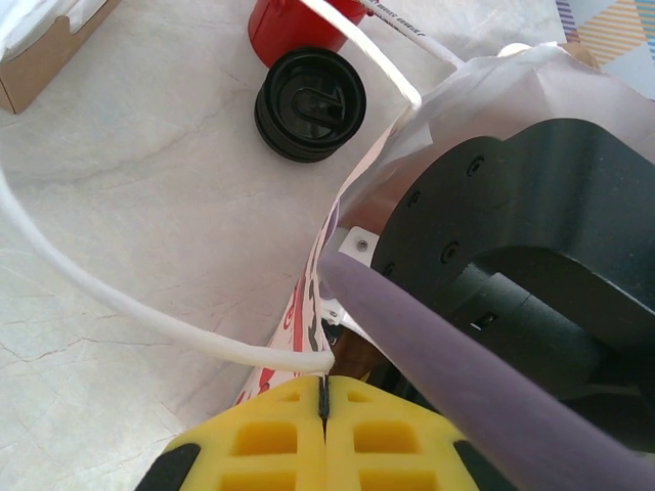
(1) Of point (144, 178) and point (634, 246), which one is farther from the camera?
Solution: Point (144, 178)
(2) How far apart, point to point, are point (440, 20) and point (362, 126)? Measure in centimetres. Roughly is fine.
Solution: 23 cm
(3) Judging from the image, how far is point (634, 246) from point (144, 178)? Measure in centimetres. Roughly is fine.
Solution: 32 cm
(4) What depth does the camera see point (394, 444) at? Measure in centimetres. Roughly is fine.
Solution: 7 cm
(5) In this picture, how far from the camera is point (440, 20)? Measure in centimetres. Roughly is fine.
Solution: 53 cm
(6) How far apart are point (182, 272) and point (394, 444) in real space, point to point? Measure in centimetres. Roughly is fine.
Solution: 28 cm
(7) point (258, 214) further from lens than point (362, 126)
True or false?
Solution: False
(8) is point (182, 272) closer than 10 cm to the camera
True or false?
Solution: False
